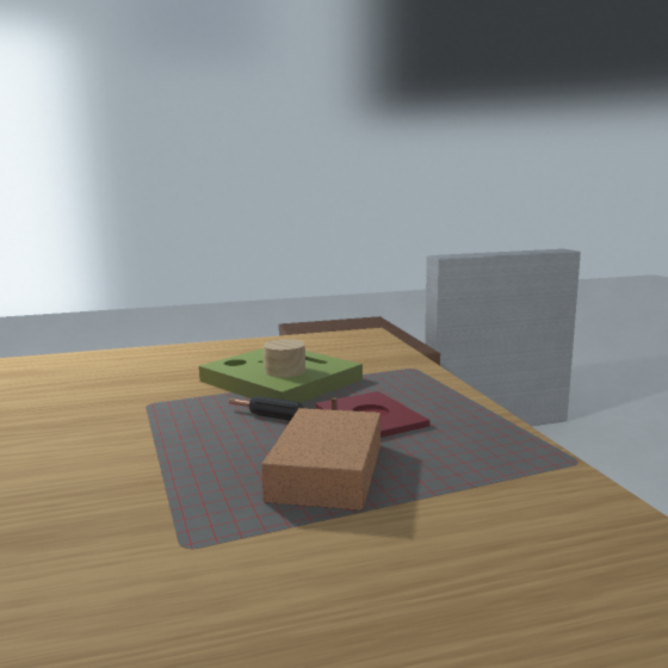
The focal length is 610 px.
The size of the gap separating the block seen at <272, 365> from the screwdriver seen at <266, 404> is 0.013 m.
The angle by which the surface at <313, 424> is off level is 0 deg.
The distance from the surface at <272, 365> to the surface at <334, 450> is 0.268 m.
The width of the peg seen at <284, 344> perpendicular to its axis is 0.054 m.
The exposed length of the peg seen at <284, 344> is 0.037 m.
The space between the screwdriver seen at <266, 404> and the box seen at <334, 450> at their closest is 0.046 m.
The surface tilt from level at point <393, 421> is 0 deg.
